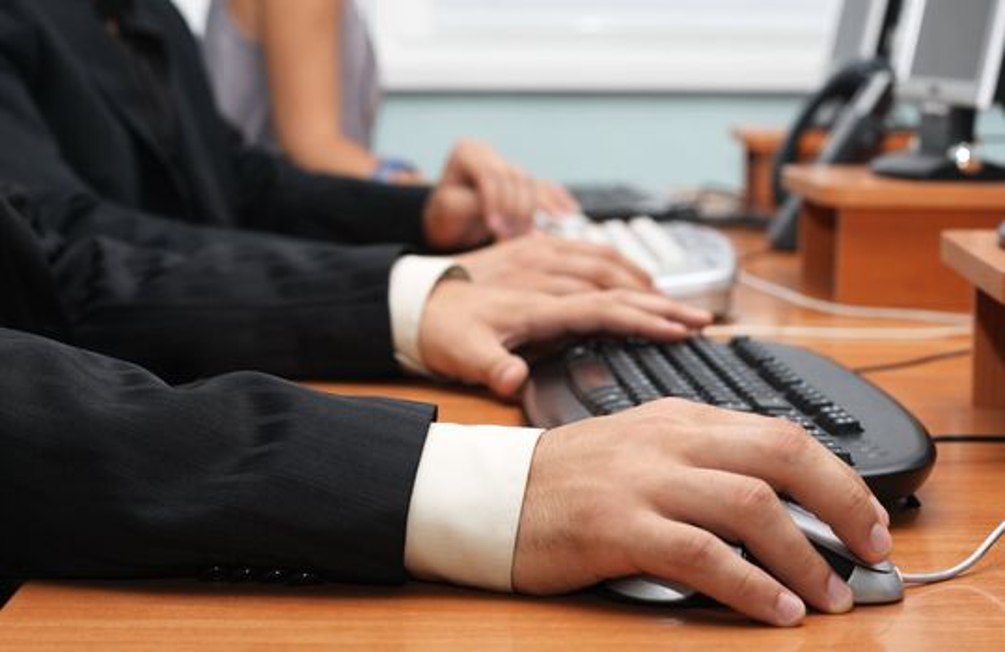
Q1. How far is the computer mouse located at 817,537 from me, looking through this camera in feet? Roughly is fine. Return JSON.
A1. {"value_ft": 4}

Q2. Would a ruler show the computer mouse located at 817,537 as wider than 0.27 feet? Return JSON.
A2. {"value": false}

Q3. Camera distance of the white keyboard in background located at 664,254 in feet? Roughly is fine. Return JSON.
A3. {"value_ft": 6}

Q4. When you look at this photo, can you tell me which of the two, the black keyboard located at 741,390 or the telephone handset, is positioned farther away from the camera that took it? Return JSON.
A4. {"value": "telephone handset"}

